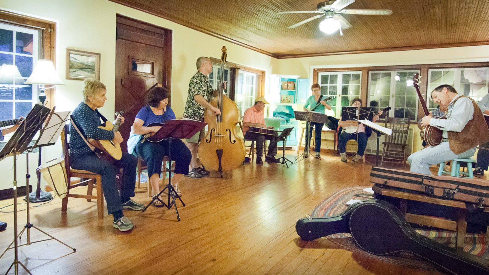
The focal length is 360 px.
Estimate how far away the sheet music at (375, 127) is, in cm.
396.3
